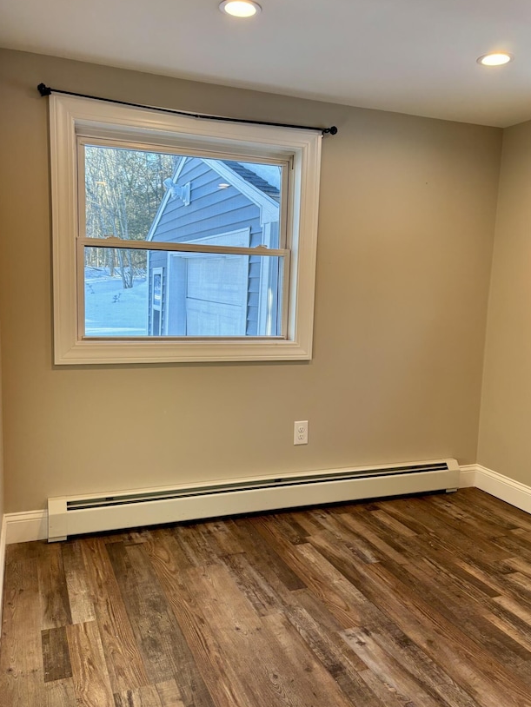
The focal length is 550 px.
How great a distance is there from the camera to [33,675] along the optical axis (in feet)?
5.80

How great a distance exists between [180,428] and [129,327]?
1.95 feet

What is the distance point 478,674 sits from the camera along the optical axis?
1840 millimetres

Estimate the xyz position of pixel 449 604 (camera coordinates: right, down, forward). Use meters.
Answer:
(0.76, 1.03, 2.25)

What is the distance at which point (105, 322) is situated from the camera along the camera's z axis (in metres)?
2.80

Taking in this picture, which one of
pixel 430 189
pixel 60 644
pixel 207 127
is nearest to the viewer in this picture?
pixel 60 644

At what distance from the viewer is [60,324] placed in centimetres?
261

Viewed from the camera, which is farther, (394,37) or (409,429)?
(409,429)

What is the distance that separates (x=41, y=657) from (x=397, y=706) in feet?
3.86

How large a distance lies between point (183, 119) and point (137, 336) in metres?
1.11

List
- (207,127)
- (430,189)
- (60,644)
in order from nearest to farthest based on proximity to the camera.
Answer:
1. (60,644)
2. (207,127)
3. (430,189)

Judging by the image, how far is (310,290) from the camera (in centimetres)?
306

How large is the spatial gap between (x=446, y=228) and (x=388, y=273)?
47 cm

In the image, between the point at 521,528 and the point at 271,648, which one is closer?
the point at 271,648

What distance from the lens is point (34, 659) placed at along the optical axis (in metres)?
1.84

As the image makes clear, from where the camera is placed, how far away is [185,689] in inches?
68.1

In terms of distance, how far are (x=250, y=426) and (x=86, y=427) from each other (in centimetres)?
88

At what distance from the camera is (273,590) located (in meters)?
2.31

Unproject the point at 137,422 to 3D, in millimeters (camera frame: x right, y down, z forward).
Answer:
(-662, 358, 2846)

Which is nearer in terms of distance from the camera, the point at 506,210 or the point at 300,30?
the point at 300,30

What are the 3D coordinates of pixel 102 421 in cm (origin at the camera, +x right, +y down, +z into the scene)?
(-82, 35, 278)

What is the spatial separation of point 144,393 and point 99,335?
37 cm

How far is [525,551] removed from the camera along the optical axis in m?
2.74
